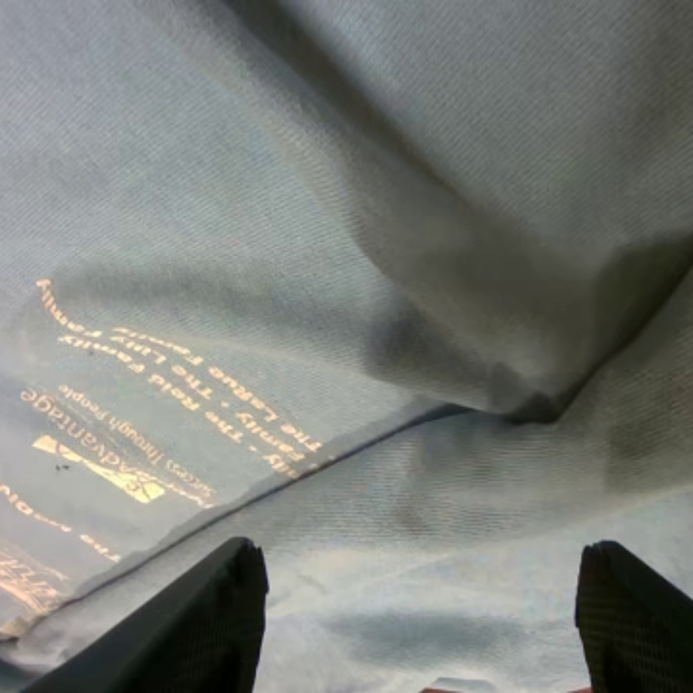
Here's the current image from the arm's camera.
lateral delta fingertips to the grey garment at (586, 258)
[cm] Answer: Right 3.0 centimeters
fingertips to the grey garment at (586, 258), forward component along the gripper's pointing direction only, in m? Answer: 0.038 meters
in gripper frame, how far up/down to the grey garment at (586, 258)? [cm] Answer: Up 3.8 centimeters
